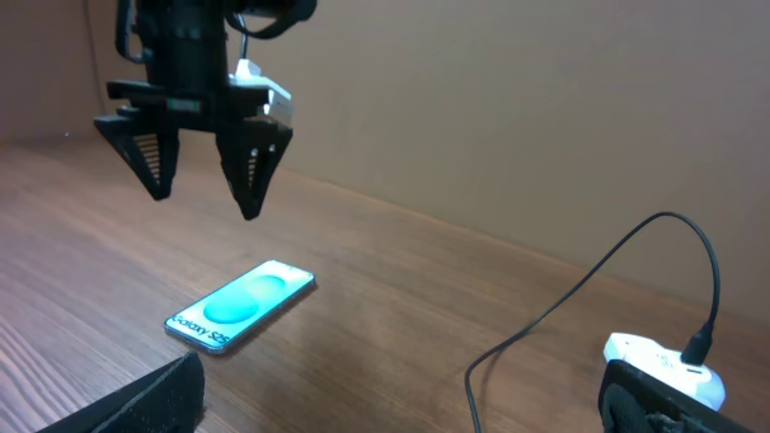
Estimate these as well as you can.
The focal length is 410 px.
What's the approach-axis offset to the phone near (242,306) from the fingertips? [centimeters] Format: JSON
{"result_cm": 25.2}
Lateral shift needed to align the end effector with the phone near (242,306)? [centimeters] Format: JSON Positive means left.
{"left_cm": 15.5}
